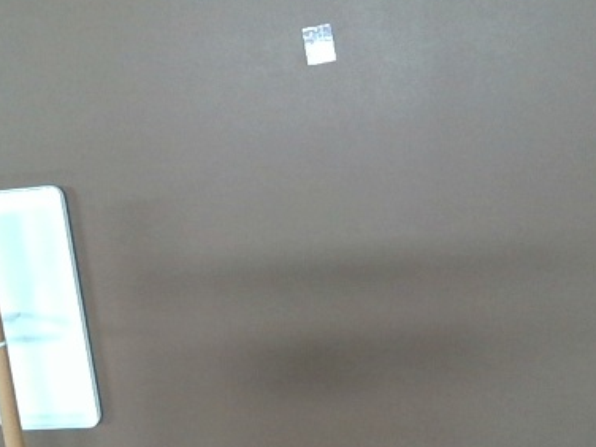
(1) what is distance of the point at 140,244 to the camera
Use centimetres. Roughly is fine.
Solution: 57 cm
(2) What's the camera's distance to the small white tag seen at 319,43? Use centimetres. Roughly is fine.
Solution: 53 cm
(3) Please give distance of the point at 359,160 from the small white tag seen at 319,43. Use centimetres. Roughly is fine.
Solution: 10 cm
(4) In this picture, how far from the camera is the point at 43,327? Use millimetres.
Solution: 588 mm
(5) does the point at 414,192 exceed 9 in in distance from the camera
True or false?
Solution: True
